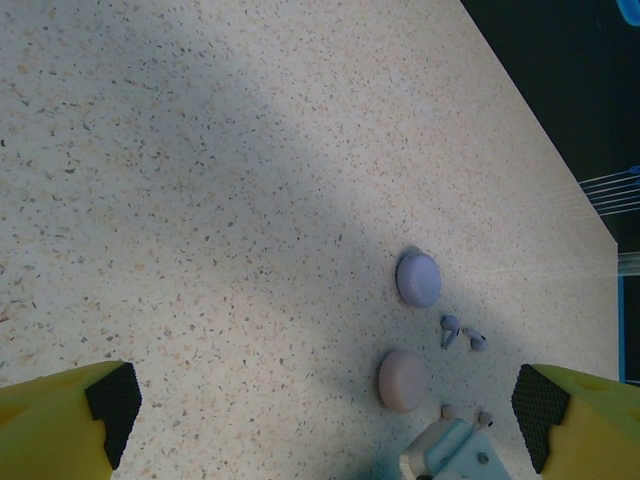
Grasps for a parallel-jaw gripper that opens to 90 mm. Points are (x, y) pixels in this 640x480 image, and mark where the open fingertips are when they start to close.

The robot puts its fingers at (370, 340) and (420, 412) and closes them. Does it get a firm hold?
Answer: Yes

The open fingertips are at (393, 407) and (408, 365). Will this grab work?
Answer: No

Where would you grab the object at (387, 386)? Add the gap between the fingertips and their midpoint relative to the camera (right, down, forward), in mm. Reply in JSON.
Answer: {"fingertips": [[390, 424], [399, 336]], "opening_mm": 70, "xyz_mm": [63, 116, 322]}

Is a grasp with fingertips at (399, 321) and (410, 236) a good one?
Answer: Yes

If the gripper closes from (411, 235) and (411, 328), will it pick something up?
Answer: Yes

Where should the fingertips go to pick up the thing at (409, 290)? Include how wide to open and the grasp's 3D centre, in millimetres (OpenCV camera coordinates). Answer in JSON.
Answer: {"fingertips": [[408, 243], [415, 319]], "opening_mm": 69, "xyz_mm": [84, 38, 354]}

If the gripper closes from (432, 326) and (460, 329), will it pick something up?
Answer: Yes

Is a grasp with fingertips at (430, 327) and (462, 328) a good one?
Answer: Yes

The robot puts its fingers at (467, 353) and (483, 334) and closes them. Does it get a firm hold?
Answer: Yes

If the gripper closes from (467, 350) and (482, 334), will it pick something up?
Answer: Yes

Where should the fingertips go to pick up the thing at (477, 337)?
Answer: [[467, 347], [480, 331]]

